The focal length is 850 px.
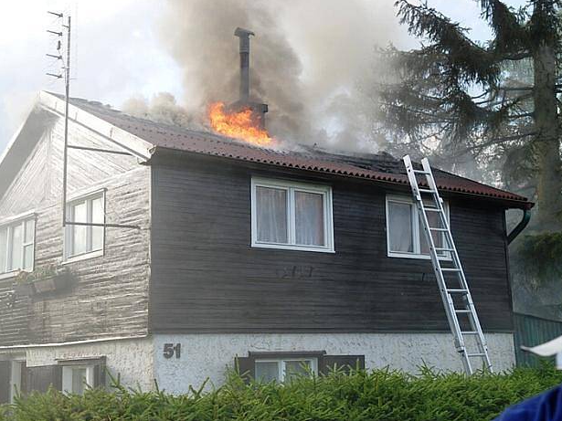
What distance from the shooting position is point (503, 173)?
943 inches

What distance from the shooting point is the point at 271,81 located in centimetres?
2492

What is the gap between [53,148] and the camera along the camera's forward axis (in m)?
16.1

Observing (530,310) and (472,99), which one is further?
(530,310)

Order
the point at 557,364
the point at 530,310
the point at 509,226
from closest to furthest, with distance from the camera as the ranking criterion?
the point at 557,364 < the point at 530,310 < the point at 509,226

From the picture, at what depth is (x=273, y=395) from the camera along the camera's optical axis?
7.01 m

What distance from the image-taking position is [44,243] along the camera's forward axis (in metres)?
15.6

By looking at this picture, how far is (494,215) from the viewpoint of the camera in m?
17.0

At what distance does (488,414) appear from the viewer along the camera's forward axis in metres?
8.11

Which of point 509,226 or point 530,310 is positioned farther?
point 509,226

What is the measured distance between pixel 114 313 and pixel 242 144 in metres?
4.30

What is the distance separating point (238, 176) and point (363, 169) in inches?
110

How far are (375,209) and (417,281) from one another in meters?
1.54

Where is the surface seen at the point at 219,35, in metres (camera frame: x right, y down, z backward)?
(-1.77, -5.06, -24.56)

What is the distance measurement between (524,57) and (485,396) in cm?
1641

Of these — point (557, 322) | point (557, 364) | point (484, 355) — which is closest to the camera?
point (557, 364)

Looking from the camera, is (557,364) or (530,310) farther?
(530,310)

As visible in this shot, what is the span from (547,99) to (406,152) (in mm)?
8682

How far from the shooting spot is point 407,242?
50.5 ft

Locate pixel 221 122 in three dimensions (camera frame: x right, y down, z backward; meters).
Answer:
(-1.30, -1.92, -18.65)

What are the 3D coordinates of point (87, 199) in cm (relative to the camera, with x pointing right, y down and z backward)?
(-331, -19, -1456)

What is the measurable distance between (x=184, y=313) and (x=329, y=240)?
3107 millimetres

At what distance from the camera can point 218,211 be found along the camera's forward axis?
13.0 m
